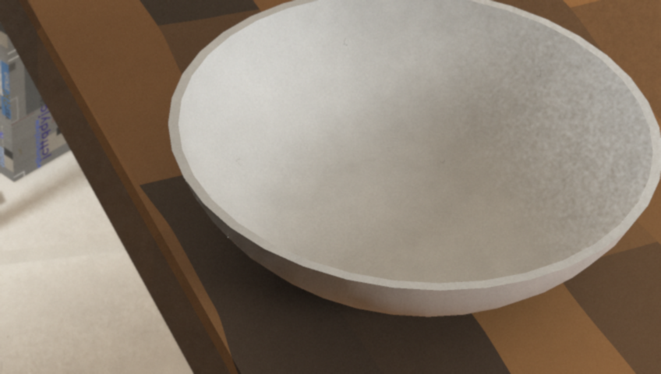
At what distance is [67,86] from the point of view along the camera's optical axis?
2.382 ft

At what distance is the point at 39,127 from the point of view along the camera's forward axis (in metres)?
1.96

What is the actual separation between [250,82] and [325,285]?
10.7cm

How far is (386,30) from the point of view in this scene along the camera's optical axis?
709mm

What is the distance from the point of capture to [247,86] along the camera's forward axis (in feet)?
2.26

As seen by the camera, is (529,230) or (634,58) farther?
(634,58)

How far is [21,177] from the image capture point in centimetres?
197.3

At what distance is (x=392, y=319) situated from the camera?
0.64 m

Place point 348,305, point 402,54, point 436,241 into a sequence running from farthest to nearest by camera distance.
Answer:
point 402,54, point 436,241, point 348,305

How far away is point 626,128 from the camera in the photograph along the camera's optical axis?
66.9 centimetres

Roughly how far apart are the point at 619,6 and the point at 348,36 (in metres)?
0.12

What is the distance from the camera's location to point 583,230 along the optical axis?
65.6cm

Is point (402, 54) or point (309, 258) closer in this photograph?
point (309, 258)

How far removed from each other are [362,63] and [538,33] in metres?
0.06

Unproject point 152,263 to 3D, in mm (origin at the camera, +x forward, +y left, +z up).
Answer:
(676, 55, -24)

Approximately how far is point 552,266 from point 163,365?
1237 mm

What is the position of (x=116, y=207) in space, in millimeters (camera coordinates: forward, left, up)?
(701, 69, -7)
